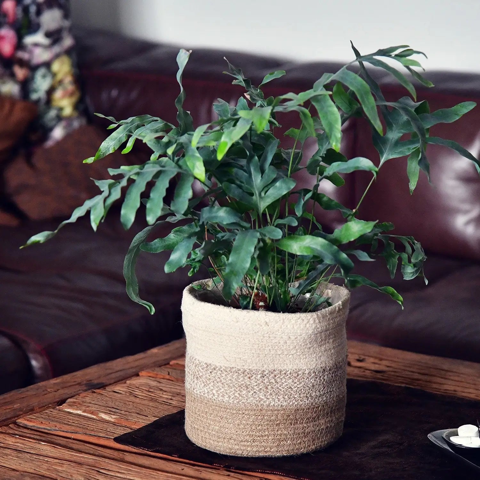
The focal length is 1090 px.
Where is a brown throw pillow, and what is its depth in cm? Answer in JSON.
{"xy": [62, 174], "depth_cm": 255.9}
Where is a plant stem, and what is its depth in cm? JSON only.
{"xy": [363, 195], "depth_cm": 116.0}
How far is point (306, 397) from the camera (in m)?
1.20
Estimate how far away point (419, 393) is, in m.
1.42
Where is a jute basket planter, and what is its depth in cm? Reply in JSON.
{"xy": [264, 376], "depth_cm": 119.4}
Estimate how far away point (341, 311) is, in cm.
122.8
